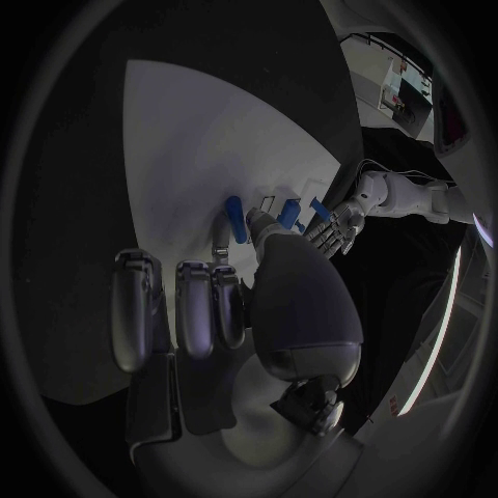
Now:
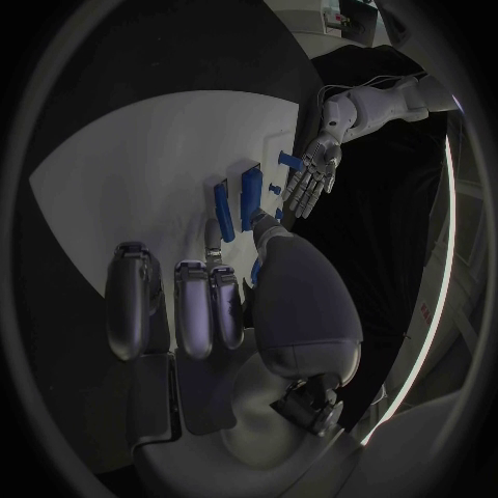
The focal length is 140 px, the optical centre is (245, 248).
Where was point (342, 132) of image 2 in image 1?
[370, 206]
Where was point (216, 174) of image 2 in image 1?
[267, 187]
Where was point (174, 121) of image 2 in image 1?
[259, 125]
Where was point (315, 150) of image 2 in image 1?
[342, 212]
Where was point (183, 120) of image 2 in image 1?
[264, 128]
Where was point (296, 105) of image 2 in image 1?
[338, 164]
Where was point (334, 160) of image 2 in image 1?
[356, 228]
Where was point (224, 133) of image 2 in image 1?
[285, 158]
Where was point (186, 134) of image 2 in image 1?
[262, 140]
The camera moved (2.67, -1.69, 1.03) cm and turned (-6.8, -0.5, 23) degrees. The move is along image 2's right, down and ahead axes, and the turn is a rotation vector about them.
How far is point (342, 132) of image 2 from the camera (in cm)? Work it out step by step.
Match in image 1: (370, 206)
Lens distortion: too large to triangulate
Depth by eye ~ 26.1 cm
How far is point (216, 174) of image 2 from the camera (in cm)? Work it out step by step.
Match in image 1: (267, 187)
Lens distortion: too large to triangulate
Depth by eye ~ 12.9 cm
